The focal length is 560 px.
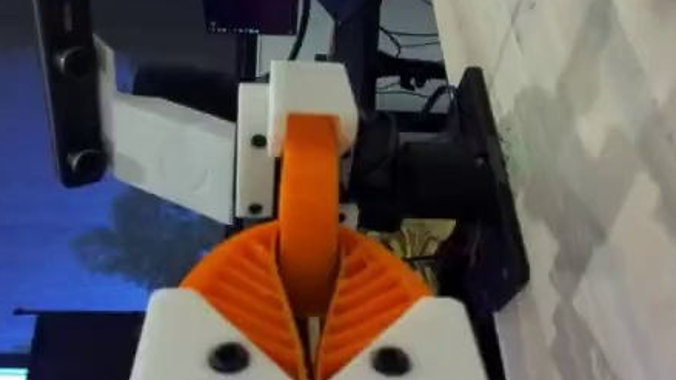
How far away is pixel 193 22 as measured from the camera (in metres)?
3.53

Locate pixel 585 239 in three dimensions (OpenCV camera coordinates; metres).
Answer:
(0.138, 0.028, 0.326)

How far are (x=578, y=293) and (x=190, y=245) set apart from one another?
2.55m

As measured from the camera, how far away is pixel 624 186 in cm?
29.4

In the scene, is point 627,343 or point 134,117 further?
point 134,117

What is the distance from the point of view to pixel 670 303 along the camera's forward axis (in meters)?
0.26

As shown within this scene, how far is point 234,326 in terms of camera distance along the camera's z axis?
143mm

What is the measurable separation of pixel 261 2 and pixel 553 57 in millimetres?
1895

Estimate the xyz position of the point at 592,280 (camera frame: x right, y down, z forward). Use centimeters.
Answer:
(13.8, 5.0, 31.7)

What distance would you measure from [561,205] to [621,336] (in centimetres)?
9.0

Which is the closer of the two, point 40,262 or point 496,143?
point 496,143

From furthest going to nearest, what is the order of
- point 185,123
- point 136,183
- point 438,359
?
point 136,183
point 185,123
point 438,359

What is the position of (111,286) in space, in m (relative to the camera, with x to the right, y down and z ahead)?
(-1.057, 0.453, 2.544)

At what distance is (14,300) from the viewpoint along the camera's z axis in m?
2.42

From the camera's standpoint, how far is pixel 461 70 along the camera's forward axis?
0.54m

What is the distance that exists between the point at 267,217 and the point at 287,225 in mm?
122

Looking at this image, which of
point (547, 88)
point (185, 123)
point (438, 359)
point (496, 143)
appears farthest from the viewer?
point (496, 143)

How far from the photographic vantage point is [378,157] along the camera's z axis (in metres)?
0.34

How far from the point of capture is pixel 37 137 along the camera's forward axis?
2.88m

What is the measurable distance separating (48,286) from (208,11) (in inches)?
56.84

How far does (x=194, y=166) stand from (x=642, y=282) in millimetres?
234

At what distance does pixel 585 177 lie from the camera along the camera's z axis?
329mm
